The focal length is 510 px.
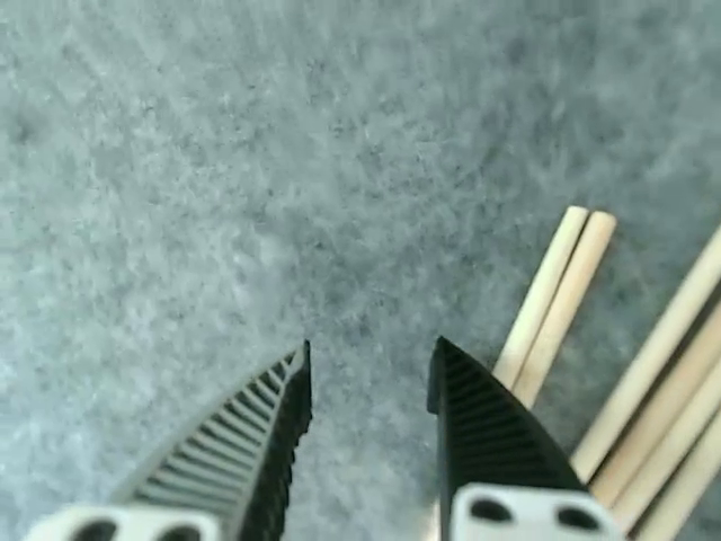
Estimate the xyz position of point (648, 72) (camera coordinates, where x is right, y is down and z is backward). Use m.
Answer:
(0.072, -0.050, -0.126)

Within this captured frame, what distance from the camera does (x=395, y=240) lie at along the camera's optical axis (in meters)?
0.144

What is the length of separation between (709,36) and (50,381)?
215 millimetres

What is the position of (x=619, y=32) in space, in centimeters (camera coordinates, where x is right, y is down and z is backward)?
(6.5, -6.0, -12.7)

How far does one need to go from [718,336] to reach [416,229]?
0.078 meters

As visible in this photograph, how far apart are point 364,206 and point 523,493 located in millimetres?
89

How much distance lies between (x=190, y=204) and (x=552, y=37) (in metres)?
0.112

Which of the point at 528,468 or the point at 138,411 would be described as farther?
the point at 138,411

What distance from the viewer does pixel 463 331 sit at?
0.465ft

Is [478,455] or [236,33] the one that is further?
[236,33]

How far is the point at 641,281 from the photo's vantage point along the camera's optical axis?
13.2cm

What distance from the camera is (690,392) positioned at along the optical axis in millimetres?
124

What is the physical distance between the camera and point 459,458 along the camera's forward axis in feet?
0.286

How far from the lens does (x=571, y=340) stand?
136 mm

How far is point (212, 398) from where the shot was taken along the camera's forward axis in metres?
0.157

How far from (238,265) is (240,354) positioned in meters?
0.027

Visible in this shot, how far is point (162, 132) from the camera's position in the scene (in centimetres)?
15.8

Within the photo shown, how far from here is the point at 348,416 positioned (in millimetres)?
150

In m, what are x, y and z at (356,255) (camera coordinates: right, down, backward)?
(-0.001, -0.005, -0.147)

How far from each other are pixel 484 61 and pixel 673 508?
0.125 m

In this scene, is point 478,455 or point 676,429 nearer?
point 478,455
